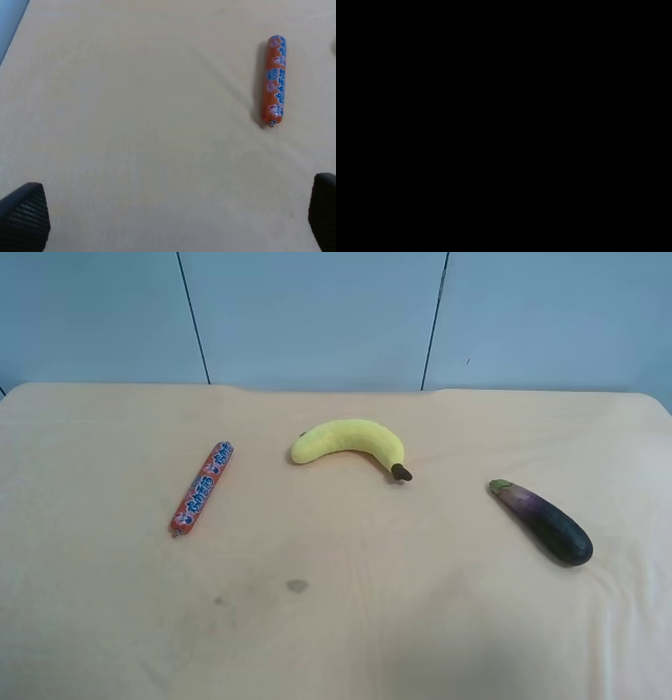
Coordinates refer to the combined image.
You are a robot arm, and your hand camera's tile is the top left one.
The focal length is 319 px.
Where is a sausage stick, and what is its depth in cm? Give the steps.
Pixel: (275, 79)
Opposite edges: (264, 80), (284, 81)
Size in pixels = √((284 − 264)² + (81 − 80)²) = 20 px
Actual size ≈ 2.7 cm
Distance = focal length × actual size / size in pixels = 319 × 2.7 / 20 = 43.1 cm
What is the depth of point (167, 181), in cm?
37.9
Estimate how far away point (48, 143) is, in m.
0.40
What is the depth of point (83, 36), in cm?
50.8
